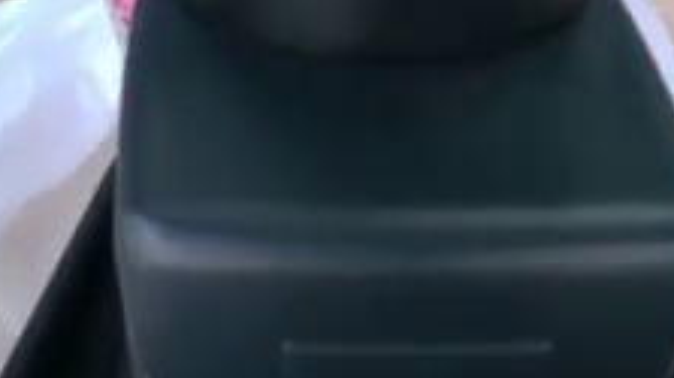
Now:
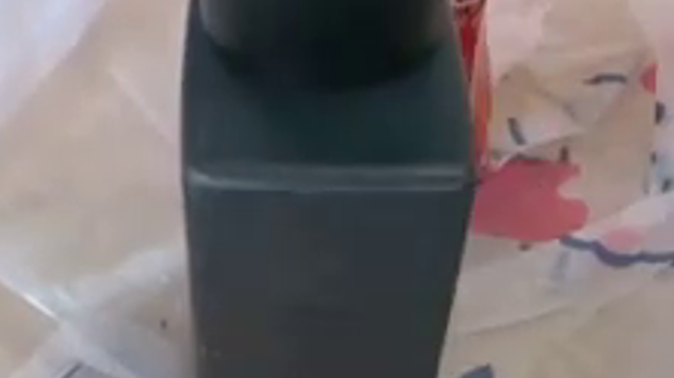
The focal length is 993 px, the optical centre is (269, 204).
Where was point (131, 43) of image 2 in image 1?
[14, 274]
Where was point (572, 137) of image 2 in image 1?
hidden
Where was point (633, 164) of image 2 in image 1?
out of view
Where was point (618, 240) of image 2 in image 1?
out of view
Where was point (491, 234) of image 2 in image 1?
out of view
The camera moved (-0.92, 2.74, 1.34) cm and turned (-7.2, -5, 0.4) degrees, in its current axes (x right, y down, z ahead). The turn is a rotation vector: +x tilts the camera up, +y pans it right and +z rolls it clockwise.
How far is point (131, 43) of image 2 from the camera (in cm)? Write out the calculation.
Same point in image 1: (14, 274)
Lens distortion: small
Corrected for the turn = (14, 274) rotated by (7.2, 5, -0.4) degrees = (105, 150)
Disparity in y = 150 − 43 = 107 px
Pixels from centre = 150 − 204 = -54 px
Depth = (focal length × move down − pixels from centre × move ahead) / disparity = (993 × 2.74 − (-54) × 1.34) / 107 = (2720.82 − (-72.36)) / 107 = 2793.18 / 107 = 26.1 cm
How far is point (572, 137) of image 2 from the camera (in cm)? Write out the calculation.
Same point in image 1: hidden, so can't triangulate
Depth ≈ 25.7 cm
